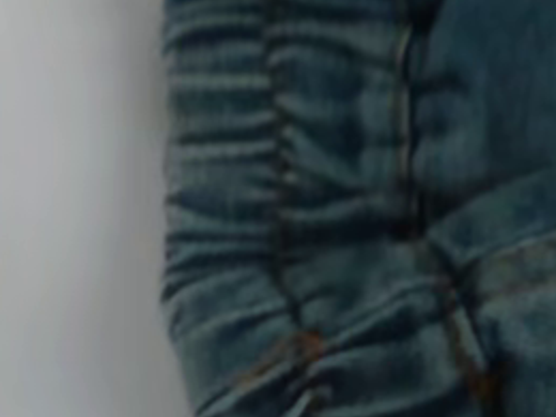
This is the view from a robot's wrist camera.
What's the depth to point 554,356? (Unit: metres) 0.205 metres
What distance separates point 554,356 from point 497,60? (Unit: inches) 2.1 inches
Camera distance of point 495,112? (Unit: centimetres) 22.4 centimetres
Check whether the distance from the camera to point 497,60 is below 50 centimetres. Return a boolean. True
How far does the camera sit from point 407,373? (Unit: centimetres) 20.8 centimetres
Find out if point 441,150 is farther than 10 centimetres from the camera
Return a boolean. True
